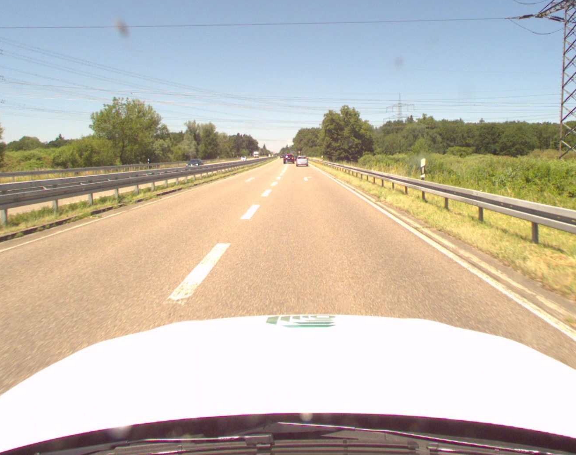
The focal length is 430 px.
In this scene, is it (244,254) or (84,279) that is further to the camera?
(244,254)

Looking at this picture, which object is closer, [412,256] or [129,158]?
[412,256]

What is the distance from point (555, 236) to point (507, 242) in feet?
3.97

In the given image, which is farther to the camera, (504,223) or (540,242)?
(504,223)

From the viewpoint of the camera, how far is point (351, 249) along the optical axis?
7.02 m

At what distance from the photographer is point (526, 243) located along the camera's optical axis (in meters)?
6.48

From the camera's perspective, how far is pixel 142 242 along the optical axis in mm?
7956

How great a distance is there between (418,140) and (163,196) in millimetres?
29386

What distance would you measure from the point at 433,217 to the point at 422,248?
8.78 feet

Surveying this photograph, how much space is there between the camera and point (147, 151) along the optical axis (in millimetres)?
71792

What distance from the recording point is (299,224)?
9625 mm

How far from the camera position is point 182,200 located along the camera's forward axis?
50.9 feet

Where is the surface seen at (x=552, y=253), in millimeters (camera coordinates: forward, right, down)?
(6001, 3684, 323)

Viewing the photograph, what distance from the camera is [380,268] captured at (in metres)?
5.85

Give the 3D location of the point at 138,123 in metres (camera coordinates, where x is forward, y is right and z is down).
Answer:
(70.35, -25.02, -17.27)

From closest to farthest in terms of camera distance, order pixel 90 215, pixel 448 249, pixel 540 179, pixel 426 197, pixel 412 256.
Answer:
1. pixel 412 256
2. pixel 448 249
3. pixel 90 215
4. pixel 426 197
5. pixel 540 179

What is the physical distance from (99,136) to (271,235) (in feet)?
231

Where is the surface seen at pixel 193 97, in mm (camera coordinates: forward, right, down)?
(53147, -12042, -16552)

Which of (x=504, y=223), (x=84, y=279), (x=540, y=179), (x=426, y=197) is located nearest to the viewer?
(x=84, y=279)

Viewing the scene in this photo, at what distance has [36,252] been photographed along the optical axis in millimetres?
7378

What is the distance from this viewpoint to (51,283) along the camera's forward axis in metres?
5.53

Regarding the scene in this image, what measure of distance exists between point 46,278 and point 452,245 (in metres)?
6.02

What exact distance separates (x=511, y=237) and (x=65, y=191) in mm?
10915
